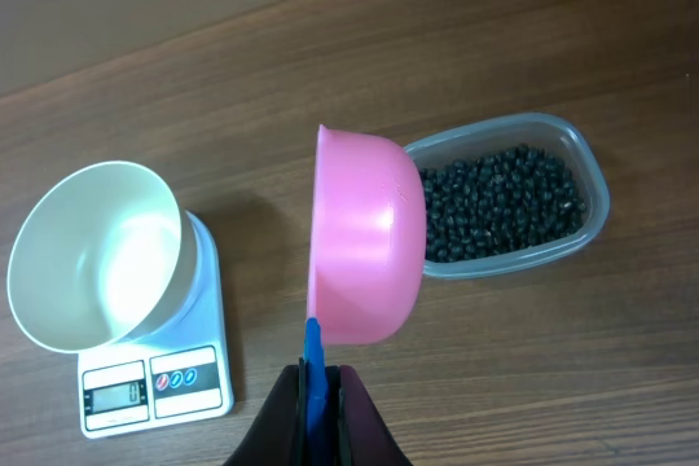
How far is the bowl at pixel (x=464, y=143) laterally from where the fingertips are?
Right: 0.118 metres.
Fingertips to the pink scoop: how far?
0.037 metres.
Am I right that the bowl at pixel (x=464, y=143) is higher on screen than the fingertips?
Yes.
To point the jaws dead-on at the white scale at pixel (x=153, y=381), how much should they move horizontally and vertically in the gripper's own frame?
Left: 0.157 metres, down: 0.217 metres.
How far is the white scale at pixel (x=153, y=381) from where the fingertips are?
0.348 metres.
